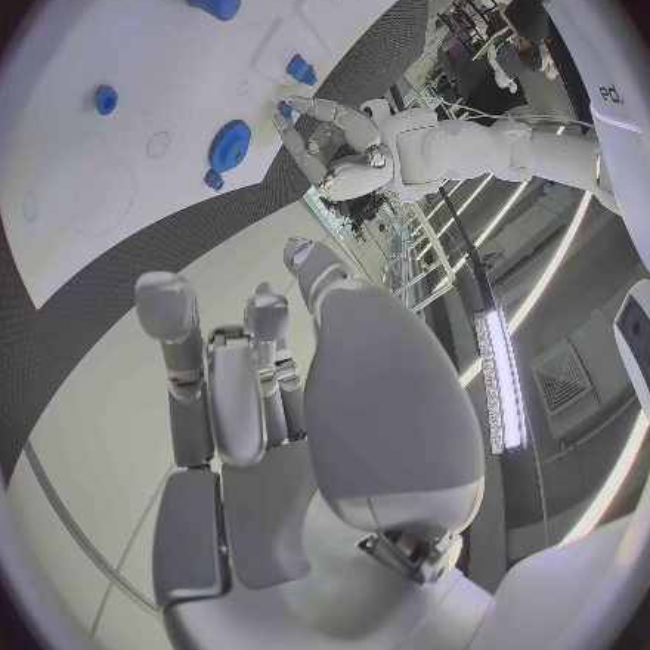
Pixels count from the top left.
Q1. Which is further off, the gear at (231, 145) or the spot at pixel (497, 409)?
A1. the spot at pixel (497, 409)

Q2. Estimate depth: the spot at pixel (480, 284).
A2. 22.5 inches

Q3. How far away does the spot at pixel (455, 313) sit from the point where this was shot?
A3. 91.7 inches

Q4. What's the z-distance of the spot at pixel (435, 313) from the camera?
A4. 102.4 inches

Q5. How far is it from the spot at pixel (191, 241) over to the gear at (231, 145)?
A5. 6.6 inches

Q6. dist the spot at pixel (497, 409) to the spot at pixel (229, 164)?
A6. 29.1 inches

Q7. Between the spot at pixel (480, 284) and the spot at pixel (435, 313), how far is it?
A7. 89.6 inches

